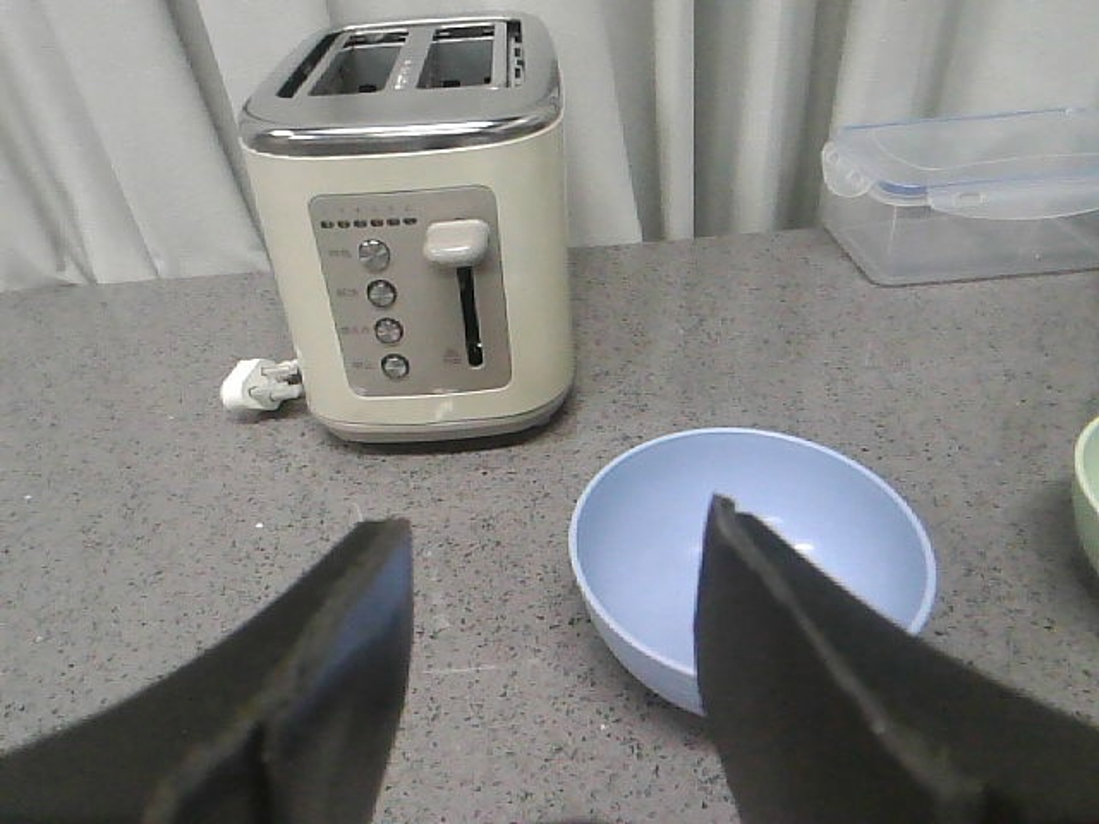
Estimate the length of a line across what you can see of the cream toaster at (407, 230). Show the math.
Actual span: about 14.1 cm
Opposite edges: (267, 243), (564, 217)
Span in the image = sqrt((564 - 267)^2 + (243 - 217)^2) = 298 px
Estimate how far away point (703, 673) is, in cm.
11.7
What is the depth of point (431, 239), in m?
0.370
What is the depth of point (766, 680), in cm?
9.4
